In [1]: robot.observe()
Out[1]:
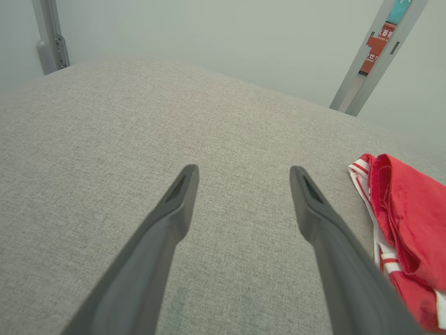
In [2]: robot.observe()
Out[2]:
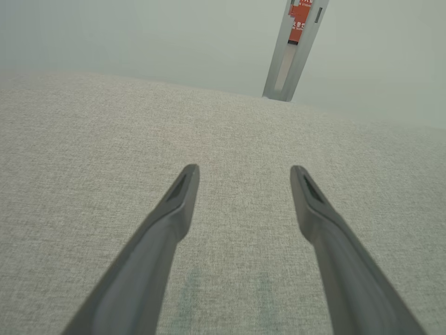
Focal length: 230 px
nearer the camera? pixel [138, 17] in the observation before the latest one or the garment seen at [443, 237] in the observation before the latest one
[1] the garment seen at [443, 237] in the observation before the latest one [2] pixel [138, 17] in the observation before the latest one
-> [1]
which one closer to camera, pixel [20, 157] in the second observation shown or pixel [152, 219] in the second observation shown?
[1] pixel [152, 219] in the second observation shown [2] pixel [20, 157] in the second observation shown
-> [1]
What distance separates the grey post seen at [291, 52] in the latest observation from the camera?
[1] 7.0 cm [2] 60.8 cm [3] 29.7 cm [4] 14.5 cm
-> [2]
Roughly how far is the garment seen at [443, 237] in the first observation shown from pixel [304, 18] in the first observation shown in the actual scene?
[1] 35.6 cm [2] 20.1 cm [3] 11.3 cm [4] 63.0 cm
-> [4]
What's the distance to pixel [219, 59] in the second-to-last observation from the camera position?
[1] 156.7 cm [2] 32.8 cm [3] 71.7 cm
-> [3]
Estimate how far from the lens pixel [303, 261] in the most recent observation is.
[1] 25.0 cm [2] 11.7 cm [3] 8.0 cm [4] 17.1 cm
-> [4]
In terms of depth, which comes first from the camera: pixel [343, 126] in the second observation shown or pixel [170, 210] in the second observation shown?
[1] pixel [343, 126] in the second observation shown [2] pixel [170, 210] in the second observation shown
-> [2]
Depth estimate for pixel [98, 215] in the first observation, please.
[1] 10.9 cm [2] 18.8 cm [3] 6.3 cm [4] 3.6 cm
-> [2]
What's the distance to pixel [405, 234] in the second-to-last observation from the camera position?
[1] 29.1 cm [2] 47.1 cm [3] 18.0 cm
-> [3]
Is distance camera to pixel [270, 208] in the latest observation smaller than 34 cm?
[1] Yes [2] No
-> [1]
